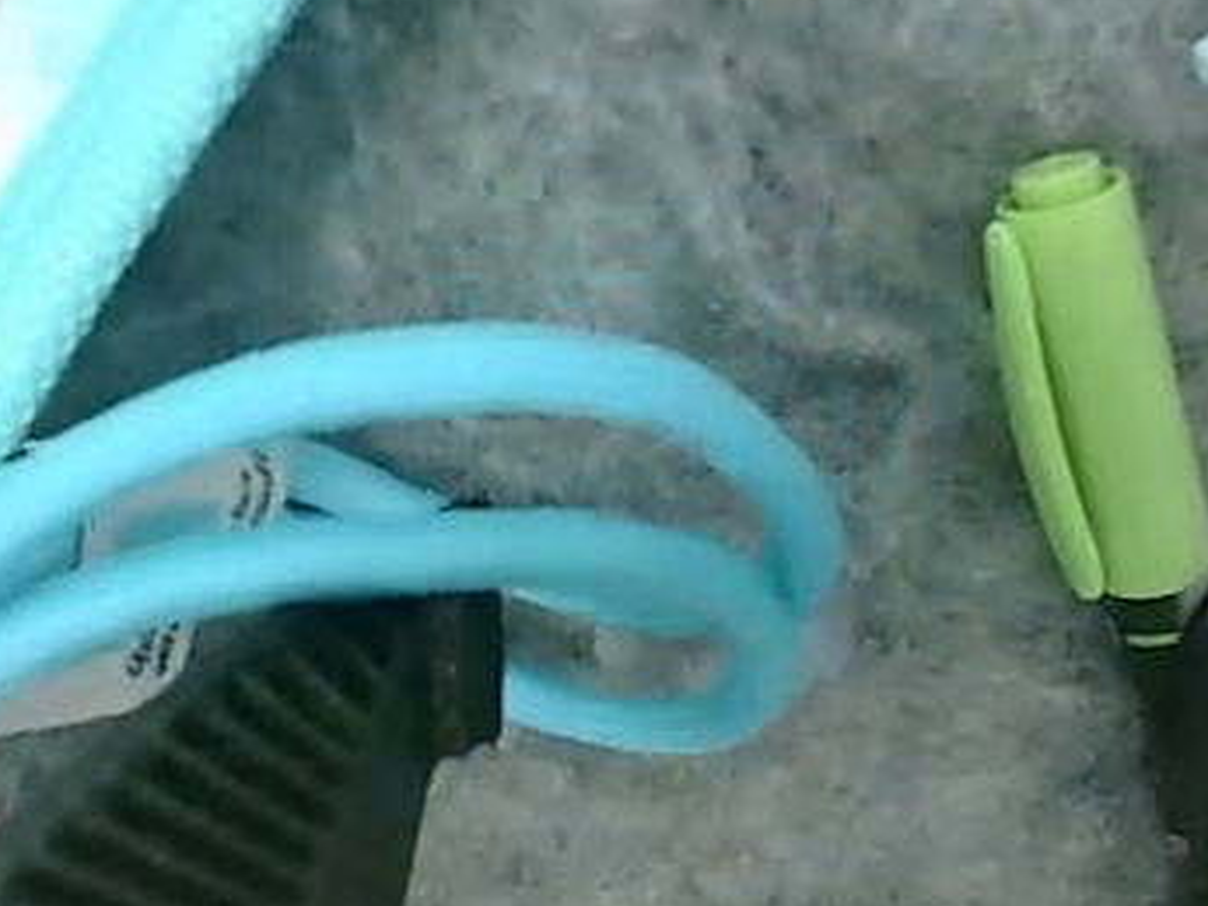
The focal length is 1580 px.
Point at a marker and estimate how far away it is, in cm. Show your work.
Location: (1090, 411)
Edge pixels: (1036, 162), (1154, 651)
Size in the image = √((1154 − 1036)² + (651 − 162)²) = 503 px
Actual size ≈ 4.7 cm
Depth = focal length × actual size / size in the image = 1580 × 4.7 / 503 = 14.8 cm
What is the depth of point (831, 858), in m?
0.16
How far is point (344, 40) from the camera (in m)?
0.14
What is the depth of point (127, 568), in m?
0.11
